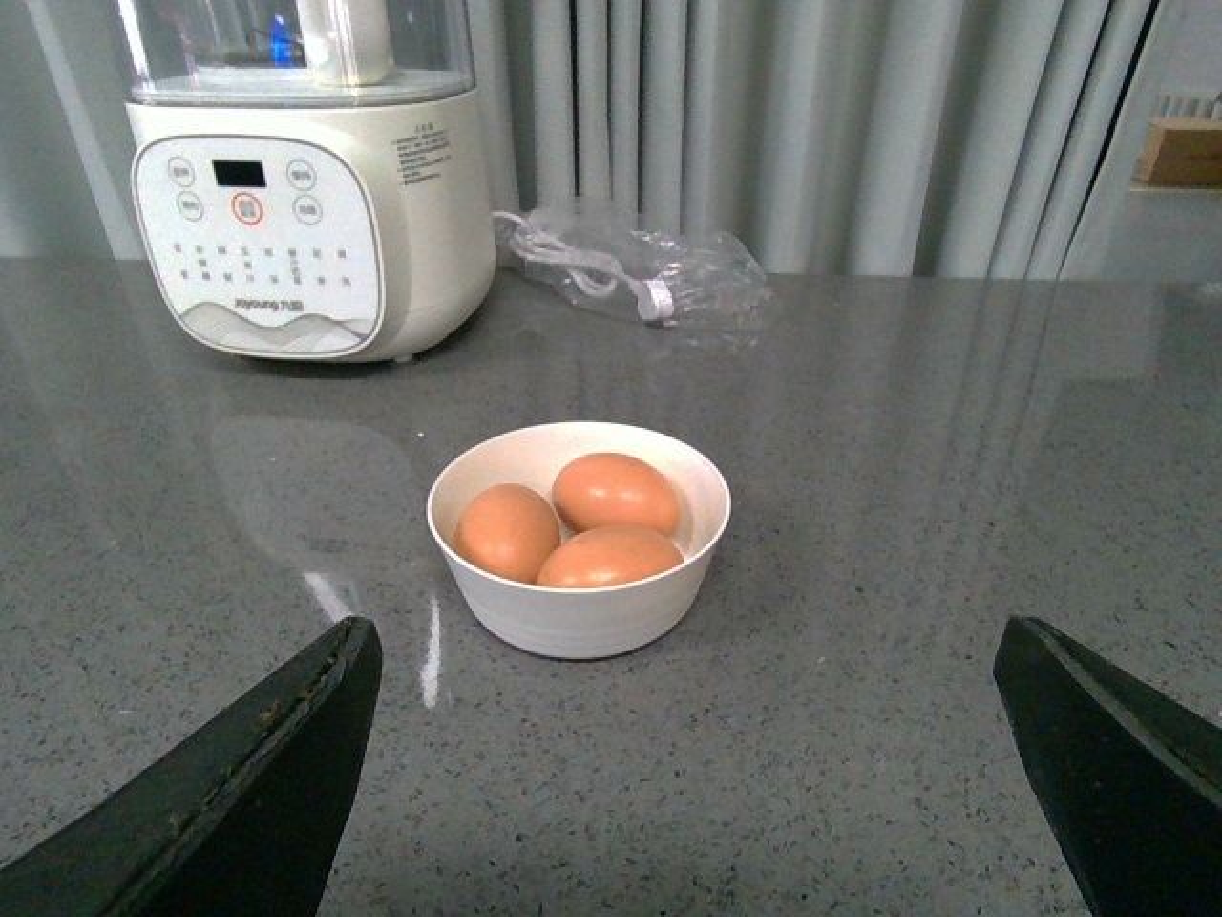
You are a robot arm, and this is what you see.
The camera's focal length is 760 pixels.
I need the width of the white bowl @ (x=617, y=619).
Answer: The white bowl @ (x=617, y=619): about 0.110 m.
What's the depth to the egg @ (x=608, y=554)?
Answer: 0.274 m, roughly.
